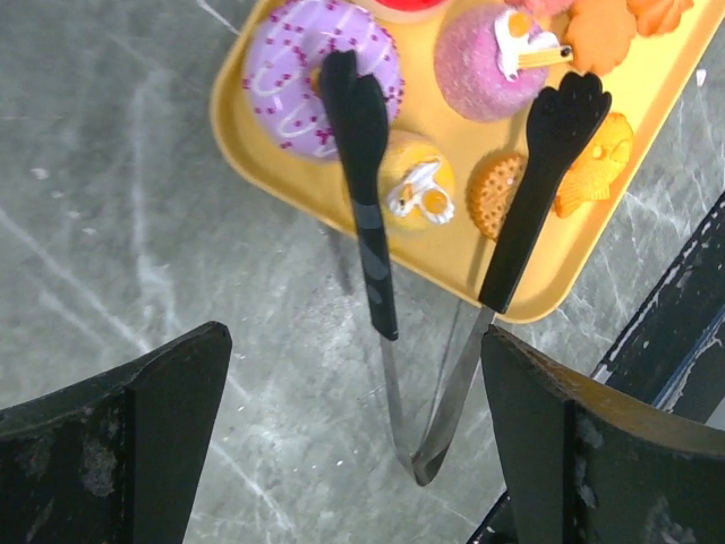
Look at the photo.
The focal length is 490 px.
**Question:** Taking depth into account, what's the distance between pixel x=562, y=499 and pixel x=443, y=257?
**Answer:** I'd say 0.194 m.

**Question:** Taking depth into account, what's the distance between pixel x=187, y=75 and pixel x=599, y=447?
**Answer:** I'd say 0.217 m.

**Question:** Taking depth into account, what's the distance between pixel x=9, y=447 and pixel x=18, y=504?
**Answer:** I'd say 0.008 m.

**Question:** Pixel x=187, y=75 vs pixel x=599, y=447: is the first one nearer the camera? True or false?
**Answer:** False.

